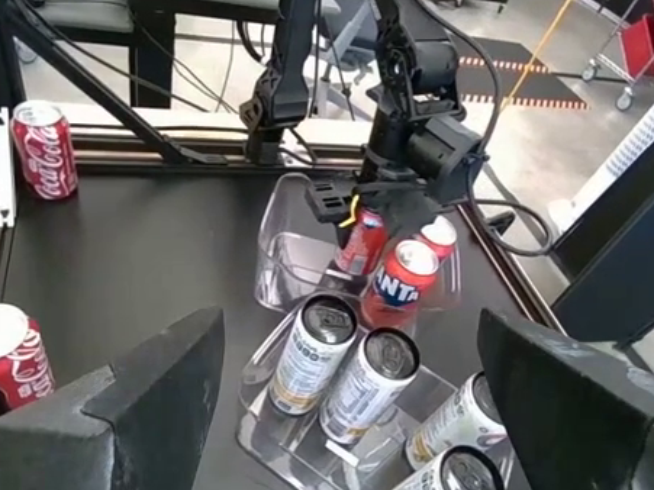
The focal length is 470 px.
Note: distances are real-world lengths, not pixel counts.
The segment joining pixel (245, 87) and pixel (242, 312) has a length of 208 centimeters.
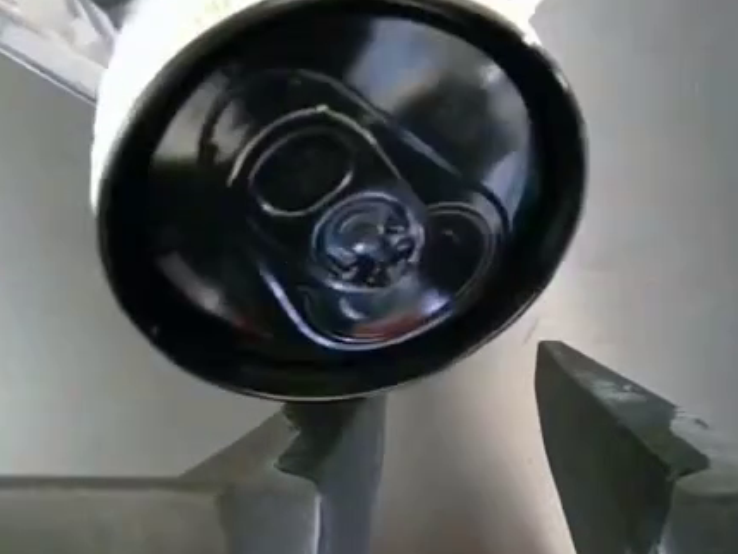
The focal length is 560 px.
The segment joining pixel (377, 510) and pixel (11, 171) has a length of 21 centimeters.
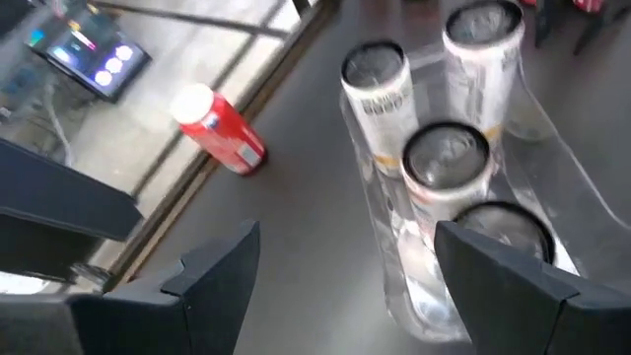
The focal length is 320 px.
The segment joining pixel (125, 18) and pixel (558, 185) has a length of 395 centimeters.
